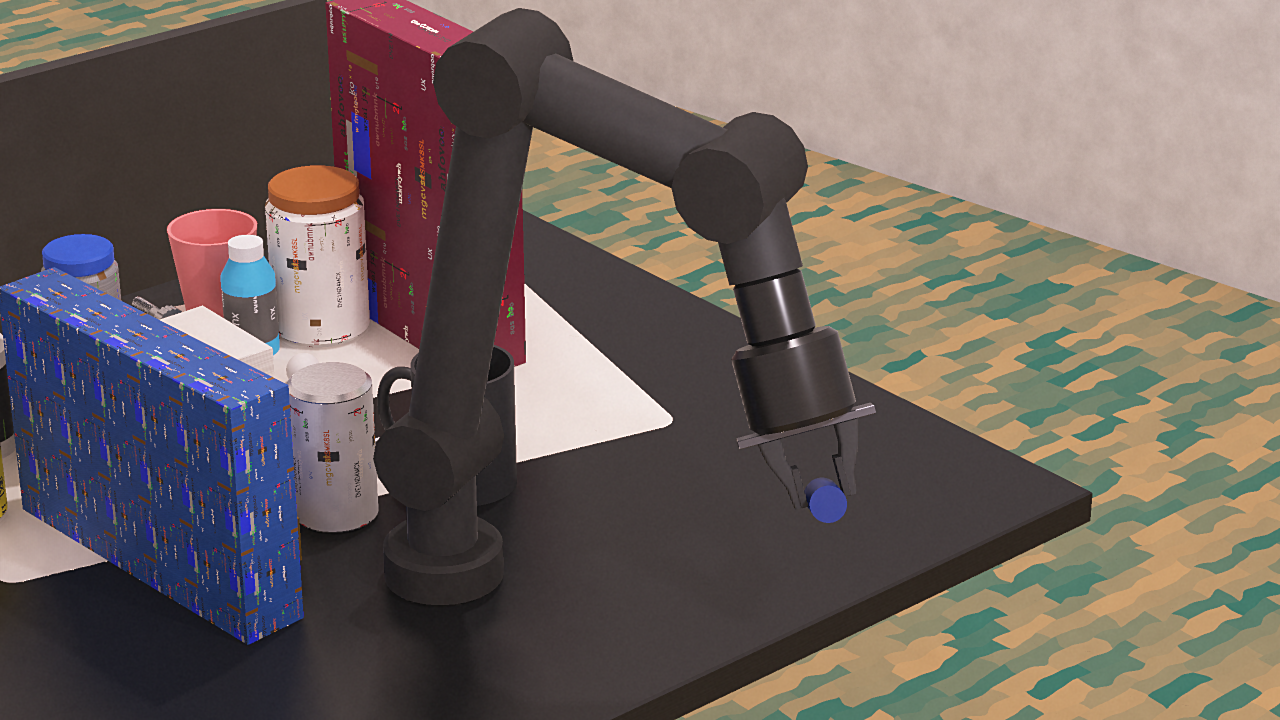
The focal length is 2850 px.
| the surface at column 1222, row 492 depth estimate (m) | 3.94 |
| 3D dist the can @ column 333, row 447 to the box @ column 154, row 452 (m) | 0.16 |
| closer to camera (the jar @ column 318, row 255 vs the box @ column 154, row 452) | box |
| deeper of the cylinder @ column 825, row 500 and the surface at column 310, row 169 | surface at column 310, row 169 |
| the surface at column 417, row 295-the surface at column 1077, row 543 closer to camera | surface at column 417, row 295 |
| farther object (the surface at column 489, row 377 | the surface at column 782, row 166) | surface at column 489, row 377 |
